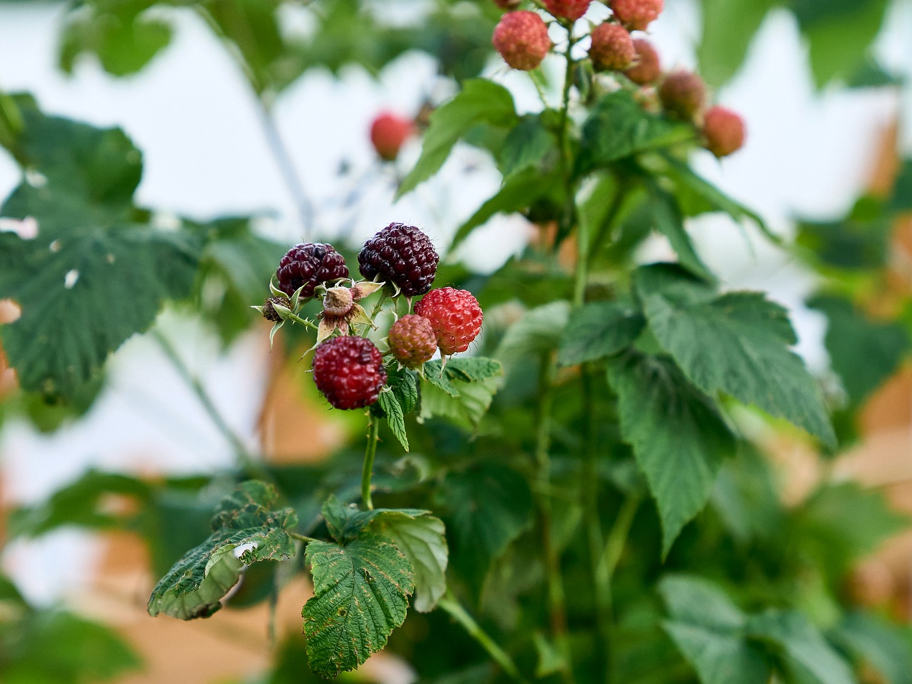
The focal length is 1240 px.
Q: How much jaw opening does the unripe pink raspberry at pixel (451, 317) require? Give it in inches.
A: 0.5 inches
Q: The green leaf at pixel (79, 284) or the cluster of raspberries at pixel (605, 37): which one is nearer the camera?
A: The cluster of raspberries
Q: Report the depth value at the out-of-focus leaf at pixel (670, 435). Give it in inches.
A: 11.1 inches
